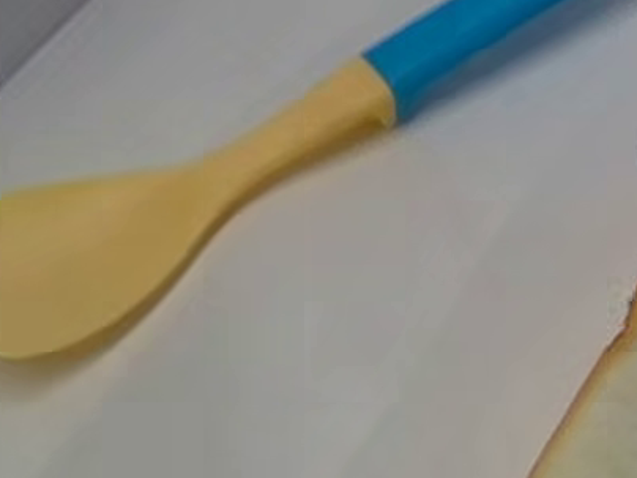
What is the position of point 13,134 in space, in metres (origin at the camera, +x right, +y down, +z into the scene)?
(-0.076, -0.026, 0.245)

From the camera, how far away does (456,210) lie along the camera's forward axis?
22.3 cm

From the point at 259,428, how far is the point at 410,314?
0.126 ft

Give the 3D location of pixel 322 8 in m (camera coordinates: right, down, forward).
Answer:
(0.000, -0.059, 0.258)

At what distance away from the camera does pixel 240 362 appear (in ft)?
0.681

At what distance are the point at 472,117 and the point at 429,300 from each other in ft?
0.158

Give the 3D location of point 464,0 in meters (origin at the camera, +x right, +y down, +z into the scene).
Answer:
(0.033, -0.055, 0.234)

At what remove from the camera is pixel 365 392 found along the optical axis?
0.663 ft

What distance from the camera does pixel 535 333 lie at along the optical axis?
0.206 meters

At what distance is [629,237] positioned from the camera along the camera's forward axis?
0.709ft

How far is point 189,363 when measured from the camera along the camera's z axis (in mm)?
208

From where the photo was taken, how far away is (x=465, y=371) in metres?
0.203

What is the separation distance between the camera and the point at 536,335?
20.6 cm

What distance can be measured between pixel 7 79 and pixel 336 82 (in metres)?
0.086

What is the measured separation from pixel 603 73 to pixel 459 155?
1.57 inches

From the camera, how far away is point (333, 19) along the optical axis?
256 mm
